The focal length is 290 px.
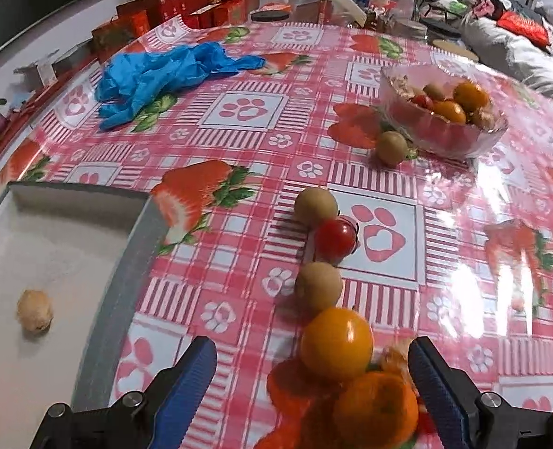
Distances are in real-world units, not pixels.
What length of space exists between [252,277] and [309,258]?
36mm

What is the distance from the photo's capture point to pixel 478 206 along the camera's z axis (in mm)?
194

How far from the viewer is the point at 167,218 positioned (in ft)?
0.660

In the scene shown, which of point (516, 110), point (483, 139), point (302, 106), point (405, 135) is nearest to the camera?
point (483, 139)

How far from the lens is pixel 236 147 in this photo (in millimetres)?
240

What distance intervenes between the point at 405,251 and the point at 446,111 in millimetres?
143

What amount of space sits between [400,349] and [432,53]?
48.3 cm

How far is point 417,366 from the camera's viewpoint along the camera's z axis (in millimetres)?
92

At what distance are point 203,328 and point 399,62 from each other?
41.9 centimetres

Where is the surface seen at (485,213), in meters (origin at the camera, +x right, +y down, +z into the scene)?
(0.165, -0.014, 0.190)

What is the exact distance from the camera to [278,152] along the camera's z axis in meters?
0.233

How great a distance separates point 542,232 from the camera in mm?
177

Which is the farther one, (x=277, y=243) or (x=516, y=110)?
(x=516, y=110)

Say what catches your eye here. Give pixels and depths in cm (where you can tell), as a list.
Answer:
- glass bowl (443, 115)
- mandarin (378, 411): 9.6 cm
- brown fruit (391, 146): 20.7 cm
- white tray (71, 202): 19.6 cm
- pale round fruit (35, 311)
- cherry tomato (335, 235): 16.2 cm

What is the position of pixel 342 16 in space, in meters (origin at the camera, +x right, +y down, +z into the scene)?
(0.133, -0.499, 0.553)

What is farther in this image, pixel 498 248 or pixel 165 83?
pixel 165 83

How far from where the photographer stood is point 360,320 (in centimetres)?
12.4

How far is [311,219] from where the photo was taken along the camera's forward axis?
17.6cm
